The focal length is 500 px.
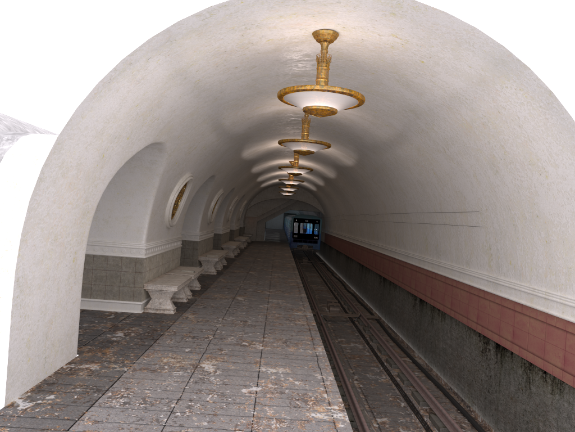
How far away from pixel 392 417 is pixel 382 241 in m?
8.01

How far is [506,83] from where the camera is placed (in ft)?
16.6

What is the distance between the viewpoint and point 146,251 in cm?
889

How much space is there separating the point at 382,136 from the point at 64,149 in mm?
6548

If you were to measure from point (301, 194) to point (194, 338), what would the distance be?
26410 millimetres

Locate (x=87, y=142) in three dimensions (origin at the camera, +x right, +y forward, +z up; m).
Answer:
(-2.06, 5.12, 0.75)

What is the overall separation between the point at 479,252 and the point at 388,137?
2902mm

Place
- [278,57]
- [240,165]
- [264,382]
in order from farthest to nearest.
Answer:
1. [240,165]
2. [278,57]
3. [264,382]

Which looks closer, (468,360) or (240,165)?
(468,360)

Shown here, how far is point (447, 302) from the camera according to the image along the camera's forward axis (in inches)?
366

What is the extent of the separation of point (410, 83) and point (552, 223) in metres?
2.48

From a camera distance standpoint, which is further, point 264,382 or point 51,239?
point 264,382

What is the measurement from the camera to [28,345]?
4.84 metres

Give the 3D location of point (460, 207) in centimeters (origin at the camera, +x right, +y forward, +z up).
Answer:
(292, 839, 15)

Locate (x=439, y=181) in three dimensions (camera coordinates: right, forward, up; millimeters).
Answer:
(2716, 8870, 615)

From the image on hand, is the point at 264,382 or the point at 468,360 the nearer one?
the point at 264,382

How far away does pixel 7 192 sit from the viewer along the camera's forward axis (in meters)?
6.21

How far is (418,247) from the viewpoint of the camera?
450 inches

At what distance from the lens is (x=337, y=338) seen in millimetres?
12829

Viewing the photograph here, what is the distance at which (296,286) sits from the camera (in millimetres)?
13612

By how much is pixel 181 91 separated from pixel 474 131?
3806mm

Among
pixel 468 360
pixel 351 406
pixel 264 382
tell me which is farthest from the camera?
pixel 468 360

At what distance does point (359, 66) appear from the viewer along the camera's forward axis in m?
6.70
